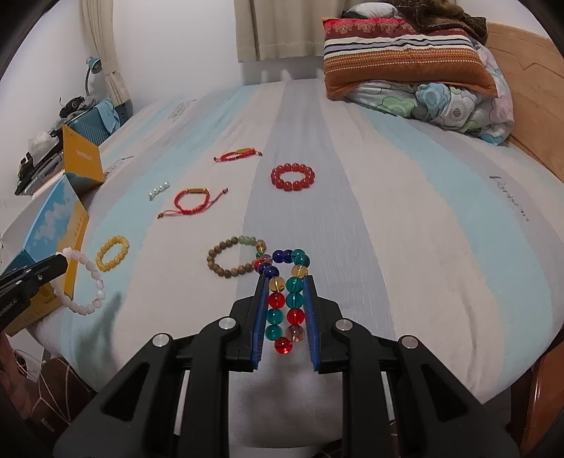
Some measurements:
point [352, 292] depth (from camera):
19.3 centimetres.
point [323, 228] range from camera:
25.4 centimetres.
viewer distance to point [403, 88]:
57.0 centimetres.
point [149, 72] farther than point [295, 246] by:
62.3 centimetres.
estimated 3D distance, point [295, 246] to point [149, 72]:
144.4 centimetres.
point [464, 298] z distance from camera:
16.6 centimetres.
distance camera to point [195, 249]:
24.3 centimetres.
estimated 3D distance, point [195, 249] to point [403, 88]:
80.7 centimetres.
